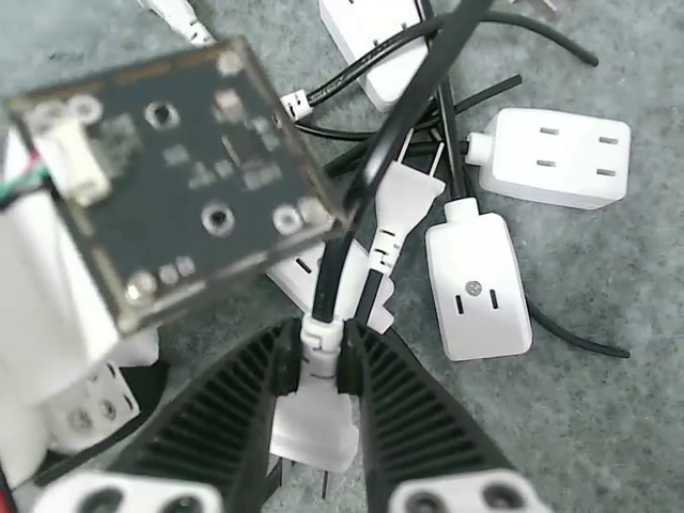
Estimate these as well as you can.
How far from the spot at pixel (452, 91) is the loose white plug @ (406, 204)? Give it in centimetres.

Around 5.6 centimetres, point to point.

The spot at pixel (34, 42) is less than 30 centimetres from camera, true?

Yep.

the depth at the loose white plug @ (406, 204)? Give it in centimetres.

Its depth is about 17.4 centimetres.

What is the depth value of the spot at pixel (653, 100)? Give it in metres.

Around 0.195 metres.

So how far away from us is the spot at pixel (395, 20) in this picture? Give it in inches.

6.9 inches from the camera.

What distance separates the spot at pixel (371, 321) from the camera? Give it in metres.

It's roughly 0.172 metres from the lens.

